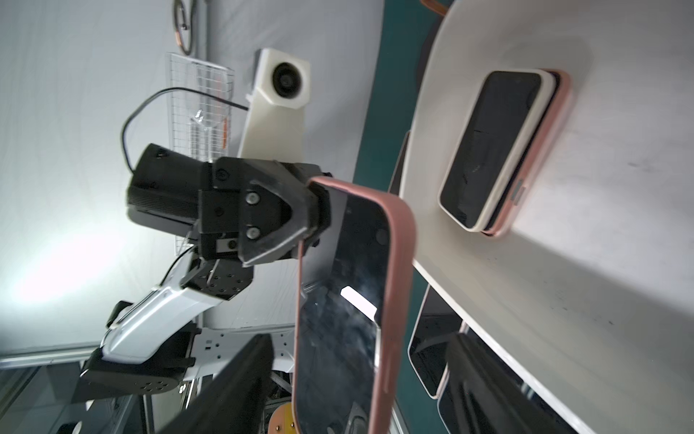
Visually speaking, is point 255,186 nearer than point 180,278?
Yes

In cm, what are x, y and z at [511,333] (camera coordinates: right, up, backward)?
(12.2, -8.7, -18.8)

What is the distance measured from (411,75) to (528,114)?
0.297 meters

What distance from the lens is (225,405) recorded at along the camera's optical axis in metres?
0.068

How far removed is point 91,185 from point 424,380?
0.777m

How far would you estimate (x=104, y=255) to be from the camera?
0.610 meters

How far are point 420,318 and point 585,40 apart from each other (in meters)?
0.346

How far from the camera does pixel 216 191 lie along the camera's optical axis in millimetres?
154

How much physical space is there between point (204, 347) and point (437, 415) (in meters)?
0.364

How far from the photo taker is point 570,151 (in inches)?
8.36

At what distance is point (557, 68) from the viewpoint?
0.227 meters

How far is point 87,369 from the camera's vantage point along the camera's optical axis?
11.64 inches

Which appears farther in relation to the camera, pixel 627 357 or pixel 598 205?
pixel 598 205

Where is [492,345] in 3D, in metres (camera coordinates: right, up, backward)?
(0.104, -0.093, -0.182)

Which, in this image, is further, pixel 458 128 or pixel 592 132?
pixel 458 128

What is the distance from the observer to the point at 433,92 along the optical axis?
270mm

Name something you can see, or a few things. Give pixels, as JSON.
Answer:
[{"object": "pink-cased phone", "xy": [349, 301]}]

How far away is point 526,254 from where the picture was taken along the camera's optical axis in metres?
0.237
